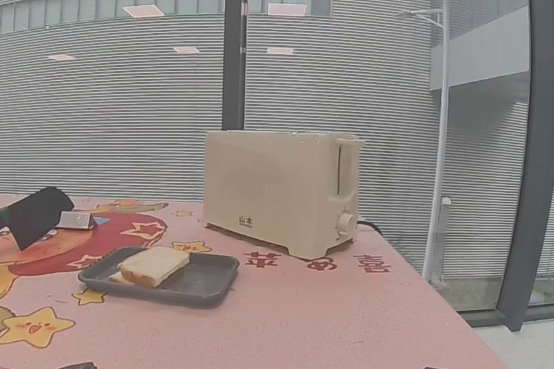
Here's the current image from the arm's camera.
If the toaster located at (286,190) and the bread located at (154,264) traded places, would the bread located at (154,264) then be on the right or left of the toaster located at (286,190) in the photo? right
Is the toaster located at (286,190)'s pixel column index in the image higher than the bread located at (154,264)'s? yes
